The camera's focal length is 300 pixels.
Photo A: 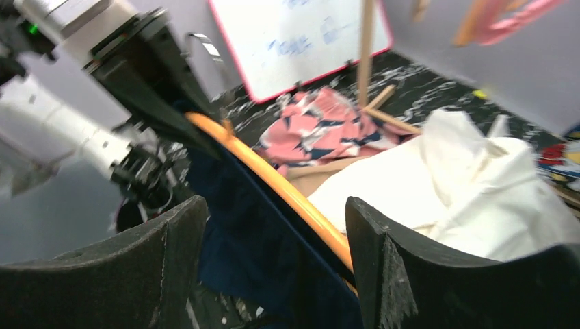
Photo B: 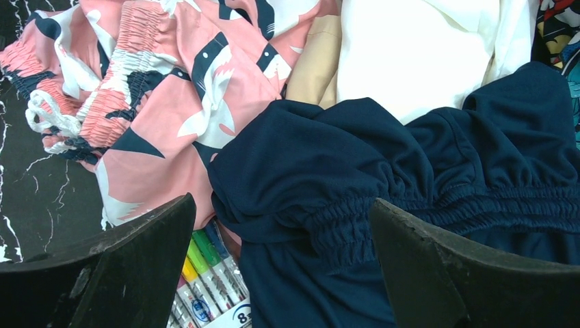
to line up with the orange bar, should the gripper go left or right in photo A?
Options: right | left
right
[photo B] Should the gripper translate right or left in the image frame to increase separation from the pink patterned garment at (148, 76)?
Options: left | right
right
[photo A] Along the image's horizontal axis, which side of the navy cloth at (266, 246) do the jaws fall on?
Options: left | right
right
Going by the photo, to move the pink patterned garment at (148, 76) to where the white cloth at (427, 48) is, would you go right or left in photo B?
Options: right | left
right
